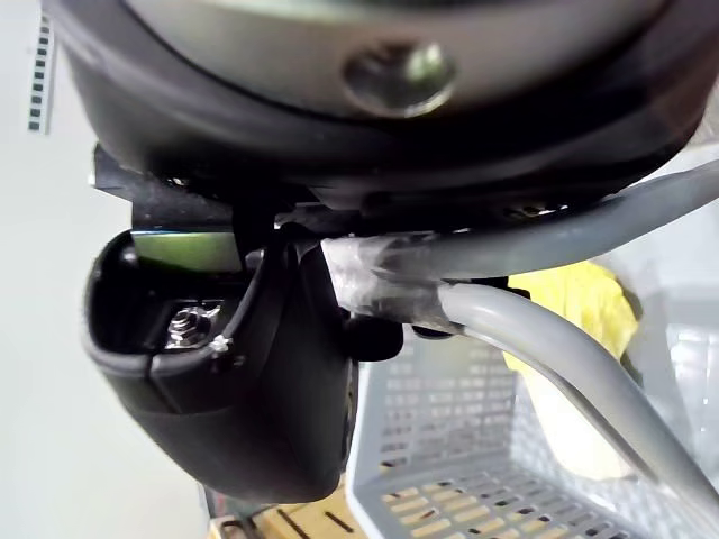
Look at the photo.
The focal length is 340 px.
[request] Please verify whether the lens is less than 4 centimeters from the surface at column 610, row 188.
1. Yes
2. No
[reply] 2
